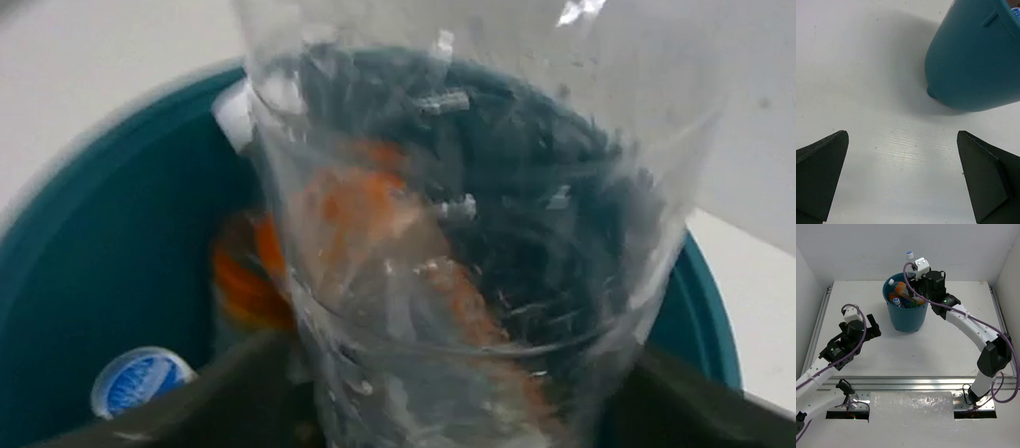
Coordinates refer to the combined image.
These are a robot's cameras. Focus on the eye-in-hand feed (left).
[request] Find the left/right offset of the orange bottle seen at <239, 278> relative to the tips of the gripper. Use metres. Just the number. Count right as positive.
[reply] -0.089
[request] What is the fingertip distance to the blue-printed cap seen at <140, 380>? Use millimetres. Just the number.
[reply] 117
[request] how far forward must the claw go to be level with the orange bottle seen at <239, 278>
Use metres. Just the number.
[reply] 0.088
